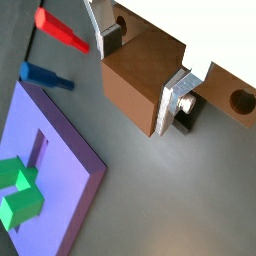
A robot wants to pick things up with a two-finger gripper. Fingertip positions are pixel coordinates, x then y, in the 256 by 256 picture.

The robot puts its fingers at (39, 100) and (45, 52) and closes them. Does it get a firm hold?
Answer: Yes

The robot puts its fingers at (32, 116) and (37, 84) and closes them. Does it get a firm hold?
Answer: No

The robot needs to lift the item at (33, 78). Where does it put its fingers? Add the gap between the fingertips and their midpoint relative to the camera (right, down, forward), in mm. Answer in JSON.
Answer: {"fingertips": [[39, 93], [44, 59]], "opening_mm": 44, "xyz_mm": [-143, -68, 268]}

